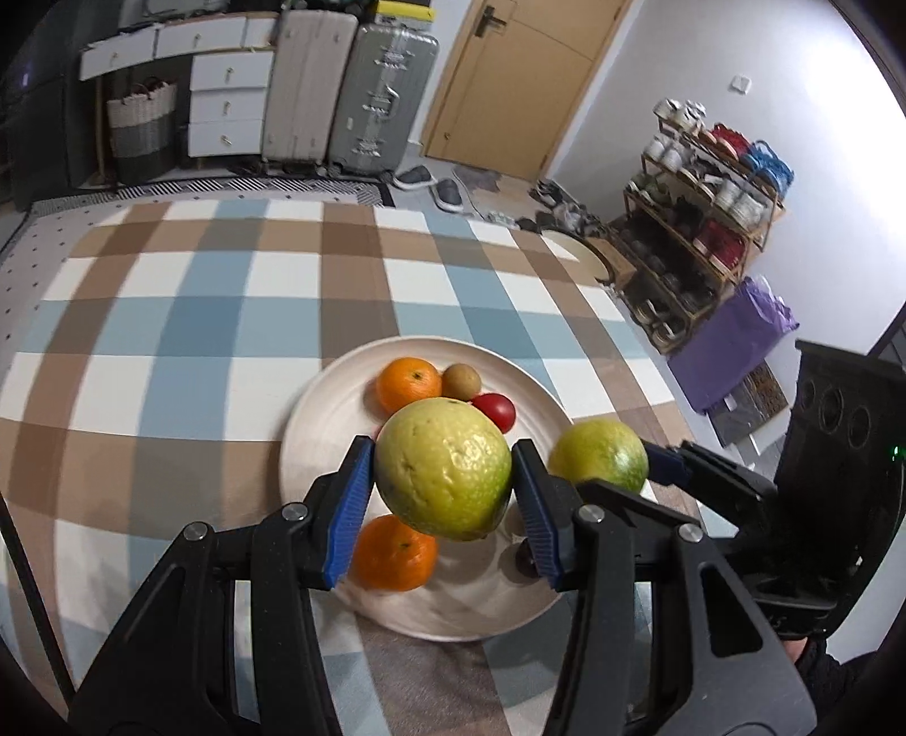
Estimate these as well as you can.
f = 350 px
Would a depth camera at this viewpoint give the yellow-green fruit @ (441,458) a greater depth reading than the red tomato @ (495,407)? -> no
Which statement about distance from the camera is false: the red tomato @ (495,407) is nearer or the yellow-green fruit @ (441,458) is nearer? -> the red tomato is nearer
